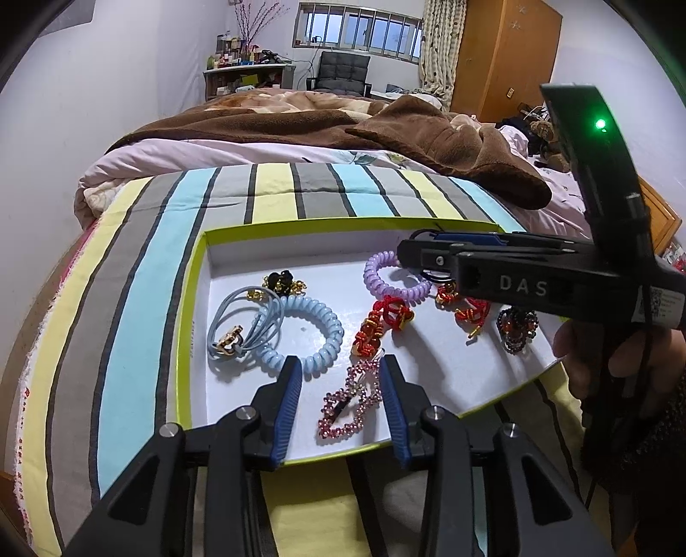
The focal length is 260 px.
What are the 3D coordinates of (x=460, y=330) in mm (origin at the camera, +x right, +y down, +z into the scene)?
(89, 25, 178)

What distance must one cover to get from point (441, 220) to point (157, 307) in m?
0.242

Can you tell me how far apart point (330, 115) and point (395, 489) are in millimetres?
794

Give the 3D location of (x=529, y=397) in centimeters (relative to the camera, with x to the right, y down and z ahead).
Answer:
(14.1, 7.6, 14.6)

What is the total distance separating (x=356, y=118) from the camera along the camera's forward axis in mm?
647

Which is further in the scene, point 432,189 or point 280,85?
point 280,85

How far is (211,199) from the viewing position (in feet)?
0.823

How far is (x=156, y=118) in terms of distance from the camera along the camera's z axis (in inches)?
44.22

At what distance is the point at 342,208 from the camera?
0.263 m

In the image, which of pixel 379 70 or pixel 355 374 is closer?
pixel 355 374

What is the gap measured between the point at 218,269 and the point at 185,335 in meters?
0.078

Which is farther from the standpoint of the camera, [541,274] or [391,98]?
[391,98]

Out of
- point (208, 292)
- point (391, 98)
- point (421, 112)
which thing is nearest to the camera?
point (208, 292)

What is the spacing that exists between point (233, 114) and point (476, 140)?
0.648m

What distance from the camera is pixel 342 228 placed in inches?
7.77

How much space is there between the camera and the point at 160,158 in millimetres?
397

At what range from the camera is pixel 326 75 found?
176.4 centimetres

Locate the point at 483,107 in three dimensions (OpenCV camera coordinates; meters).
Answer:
(1.059, -1.373, 1.338)

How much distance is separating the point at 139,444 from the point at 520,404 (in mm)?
243

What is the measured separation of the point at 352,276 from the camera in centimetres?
19.8

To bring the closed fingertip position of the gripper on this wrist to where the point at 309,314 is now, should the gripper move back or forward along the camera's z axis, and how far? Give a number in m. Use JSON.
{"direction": "forward", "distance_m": 0.035}

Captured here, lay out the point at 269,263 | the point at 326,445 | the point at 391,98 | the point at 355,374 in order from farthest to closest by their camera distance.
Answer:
the point at 391,98, the point at 269,263, the point at 355,374, the point at 326,445

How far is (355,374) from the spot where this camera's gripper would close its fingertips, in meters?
0.019

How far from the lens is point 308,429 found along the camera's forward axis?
0.401 ft

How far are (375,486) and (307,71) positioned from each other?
2771mm

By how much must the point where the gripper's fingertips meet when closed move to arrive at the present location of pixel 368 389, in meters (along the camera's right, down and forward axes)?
(0.016, 0.017, 0.008)

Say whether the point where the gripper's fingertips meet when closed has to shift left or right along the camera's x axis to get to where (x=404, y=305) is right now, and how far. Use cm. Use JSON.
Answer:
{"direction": "right", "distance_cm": 4.3}
